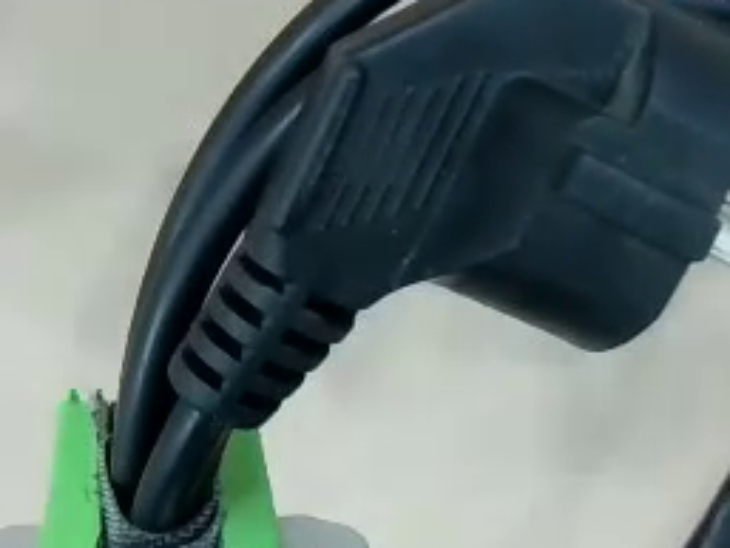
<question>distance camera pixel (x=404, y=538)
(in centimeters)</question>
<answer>around 26.9 centimeters</answer>
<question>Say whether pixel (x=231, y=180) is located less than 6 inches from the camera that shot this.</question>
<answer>yes</answer>
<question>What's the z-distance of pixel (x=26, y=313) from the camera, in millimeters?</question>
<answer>around 212 millimeters</answer>
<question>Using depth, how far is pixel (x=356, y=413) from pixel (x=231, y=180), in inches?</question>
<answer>around 5.3 inches</answer>
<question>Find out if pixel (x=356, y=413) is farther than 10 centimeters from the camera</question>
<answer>yes</answer>
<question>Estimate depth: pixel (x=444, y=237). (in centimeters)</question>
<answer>around 11.5 centimeters</answer>
